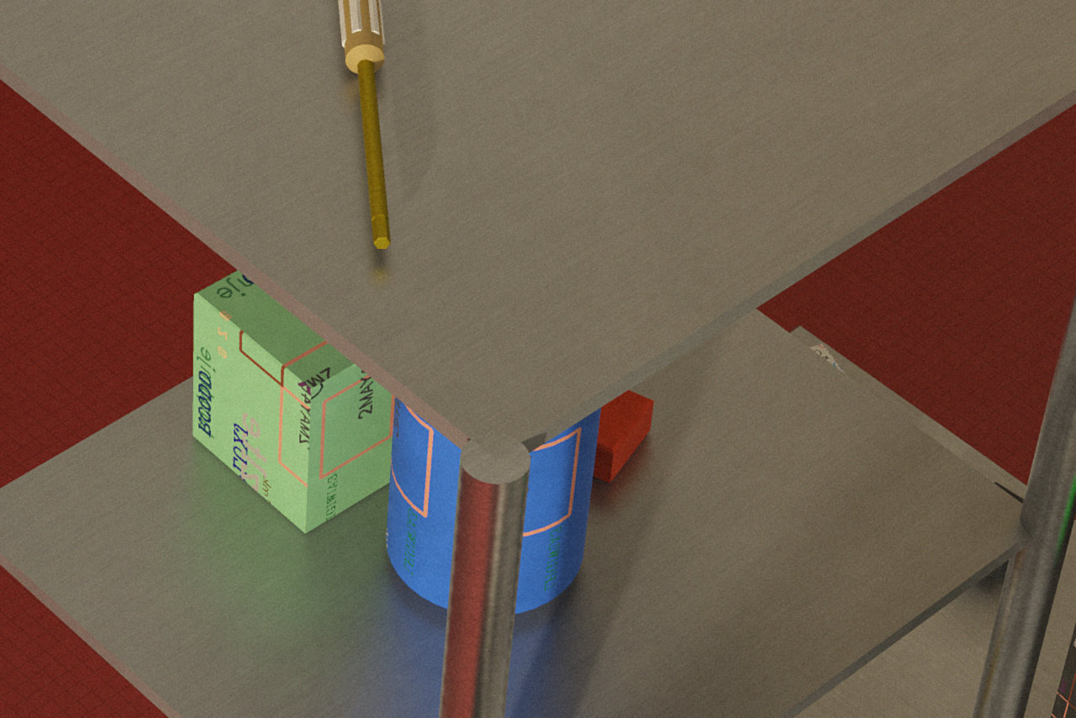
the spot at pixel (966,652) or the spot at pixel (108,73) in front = the spot at pixel (108,73)
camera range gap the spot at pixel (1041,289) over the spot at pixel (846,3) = 1.94 metres
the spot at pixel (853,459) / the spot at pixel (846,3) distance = 0.24 metres
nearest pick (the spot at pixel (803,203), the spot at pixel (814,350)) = the spot at pixel (803,203)
